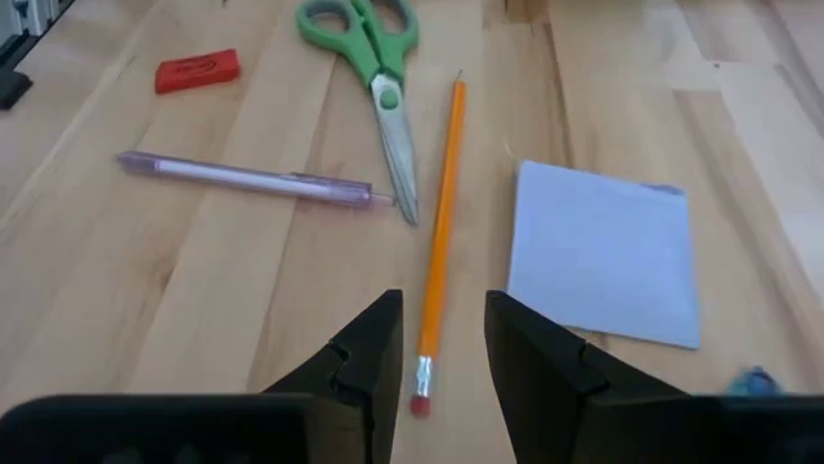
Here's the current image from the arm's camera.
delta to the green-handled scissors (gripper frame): 0.03 metres left / 0.07 metres up / 0.19 metres forward
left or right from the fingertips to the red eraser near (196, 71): left
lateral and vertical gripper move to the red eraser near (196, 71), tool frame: 0.14 metres left / 0.06 metres up
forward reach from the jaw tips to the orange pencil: 0.06 metres
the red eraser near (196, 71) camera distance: 0.25 metres
